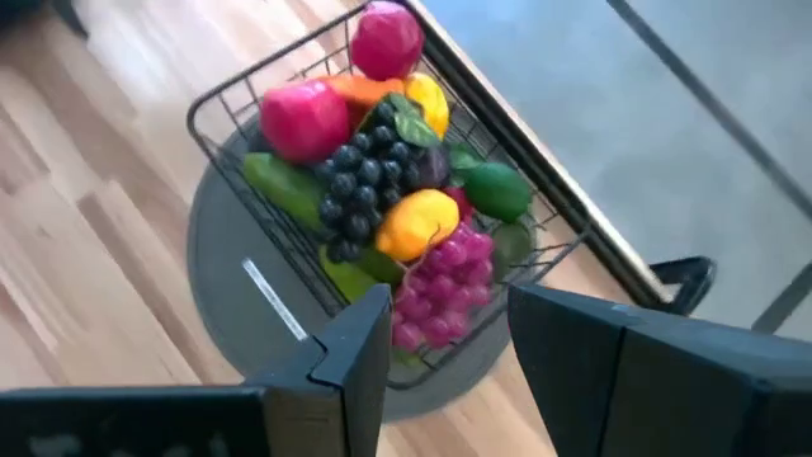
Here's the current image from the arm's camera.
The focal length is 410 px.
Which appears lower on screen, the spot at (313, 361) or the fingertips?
the spot at (313, 361)
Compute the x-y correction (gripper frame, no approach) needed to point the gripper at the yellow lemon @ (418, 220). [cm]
0.8 centimetres to the left; 4.6 centimetres down
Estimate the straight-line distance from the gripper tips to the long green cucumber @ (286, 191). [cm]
approx. 25.2 centimetres
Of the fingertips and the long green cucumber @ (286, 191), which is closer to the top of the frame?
the long green cucumber @ (286, 191)
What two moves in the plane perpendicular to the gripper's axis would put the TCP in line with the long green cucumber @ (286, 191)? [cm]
11.3 centimetres to the left; 3.1 centimetres down
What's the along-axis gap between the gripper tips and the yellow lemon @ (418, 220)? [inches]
approx. 7.7 inches
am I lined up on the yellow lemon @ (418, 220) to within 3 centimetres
no
